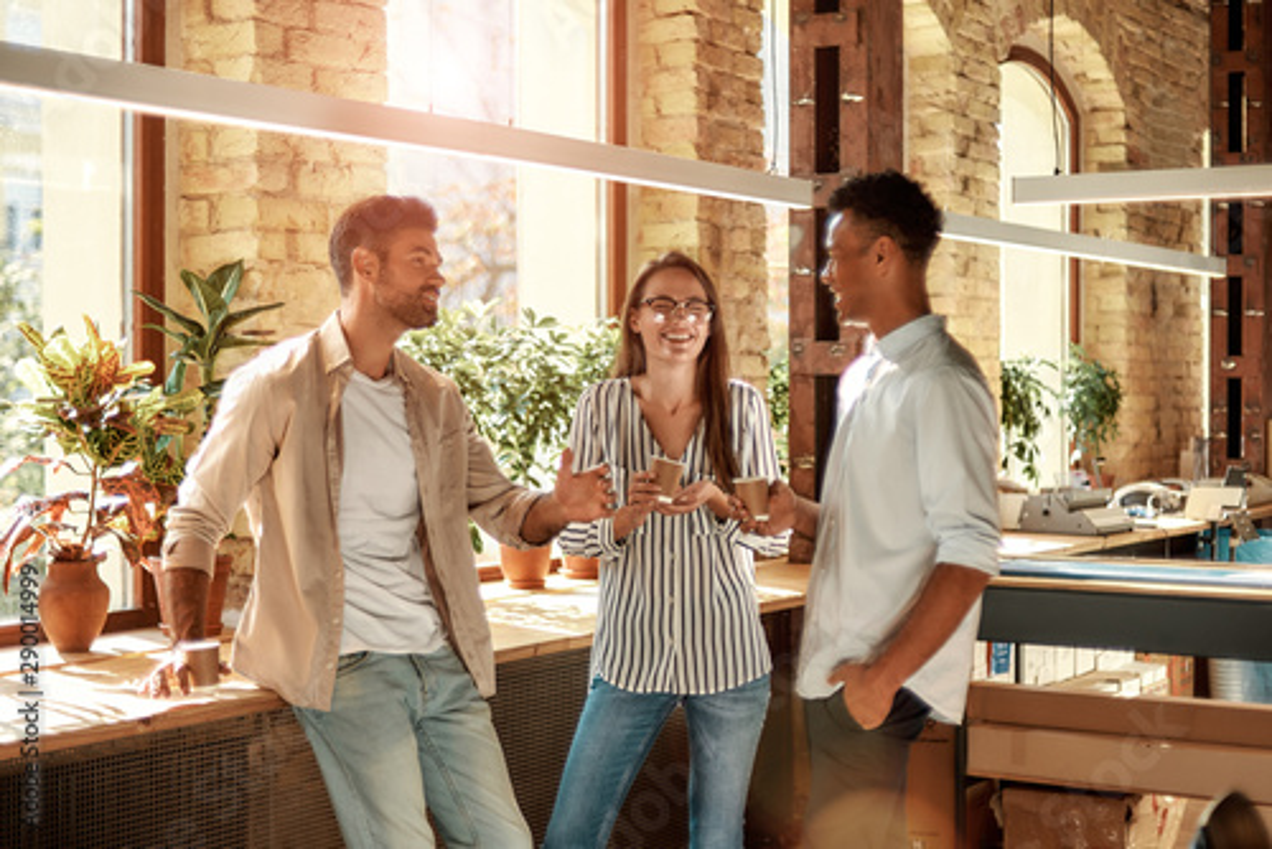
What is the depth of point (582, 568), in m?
5.047
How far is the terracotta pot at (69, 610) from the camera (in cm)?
349.0
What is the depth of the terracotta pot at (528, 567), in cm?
475.4
